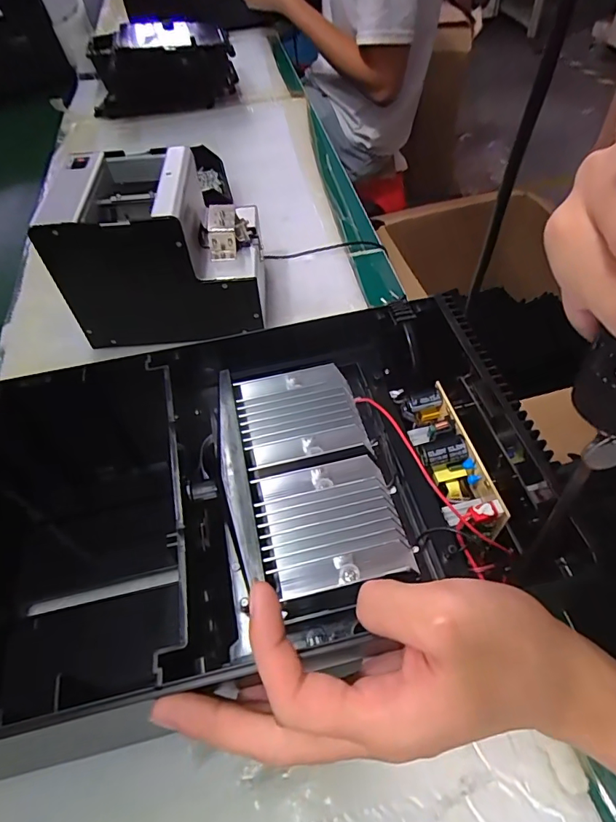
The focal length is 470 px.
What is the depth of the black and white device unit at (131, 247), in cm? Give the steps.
Endpoints: (29, 240), (260, 240)
True size: about 23.1 cm
Size in the image = 260 - 29 = 231 px
Depth = focal length * true size / size in the image = 470 * 23.1 / 231 = 47.0 cm
